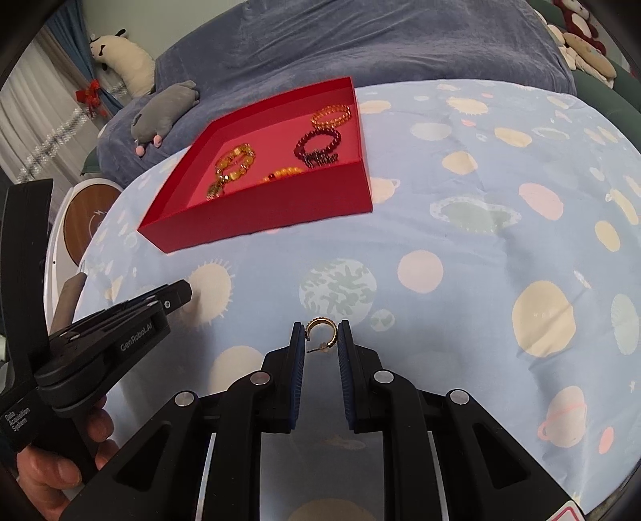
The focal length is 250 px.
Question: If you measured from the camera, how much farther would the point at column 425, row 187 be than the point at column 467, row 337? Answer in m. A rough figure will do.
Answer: About 0.07m

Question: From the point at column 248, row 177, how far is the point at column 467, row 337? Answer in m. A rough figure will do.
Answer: About 0.28m

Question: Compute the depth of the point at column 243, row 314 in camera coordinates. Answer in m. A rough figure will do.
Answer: About 0.18m

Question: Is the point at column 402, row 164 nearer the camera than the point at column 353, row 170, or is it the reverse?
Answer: The point at column 353, row 170

